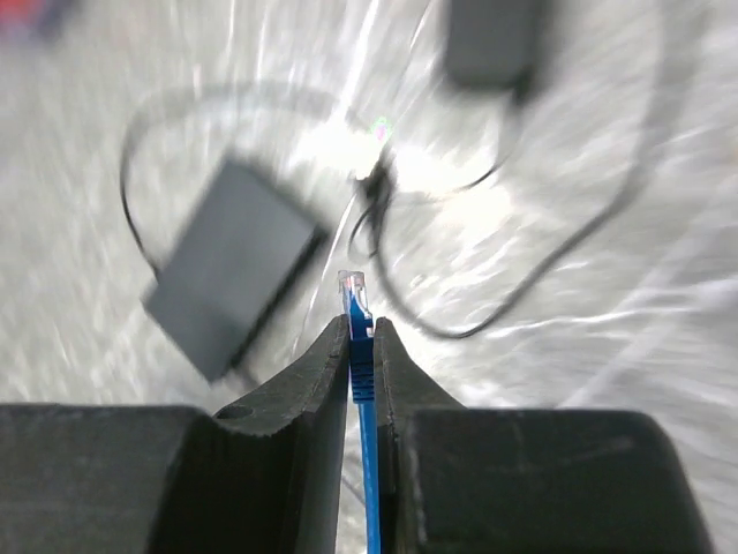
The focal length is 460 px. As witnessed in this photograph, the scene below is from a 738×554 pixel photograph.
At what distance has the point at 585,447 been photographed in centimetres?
3.2

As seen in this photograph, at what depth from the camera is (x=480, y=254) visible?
1.010ft

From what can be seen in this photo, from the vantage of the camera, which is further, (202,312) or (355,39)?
(202,312)

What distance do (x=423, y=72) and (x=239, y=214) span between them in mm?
173

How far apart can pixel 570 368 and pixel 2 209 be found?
60.9 centimetres

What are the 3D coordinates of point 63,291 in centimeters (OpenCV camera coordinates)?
(-33.2, 1.8, 47.4)

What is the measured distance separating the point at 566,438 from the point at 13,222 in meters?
0.638

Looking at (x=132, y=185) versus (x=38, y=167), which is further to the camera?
(x=38, y=167)

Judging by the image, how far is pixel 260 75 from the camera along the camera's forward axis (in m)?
0.370

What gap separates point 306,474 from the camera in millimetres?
73

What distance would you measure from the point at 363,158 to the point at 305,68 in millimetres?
90

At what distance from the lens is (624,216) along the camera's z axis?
0.898 ft

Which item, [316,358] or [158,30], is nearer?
[316,358]

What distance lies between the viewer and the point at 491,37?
26.8 cm

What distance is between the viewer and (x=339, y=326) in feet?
0.447

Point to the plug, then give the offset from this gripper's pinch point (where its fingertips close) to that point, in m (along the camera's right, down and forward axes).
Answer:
[352,290], offset (-0.003, -0.013, 0.001)

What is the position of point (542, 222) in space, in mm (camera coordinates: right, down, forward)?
(106, -34, 292)

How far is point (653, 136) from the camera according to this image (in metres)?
0.267
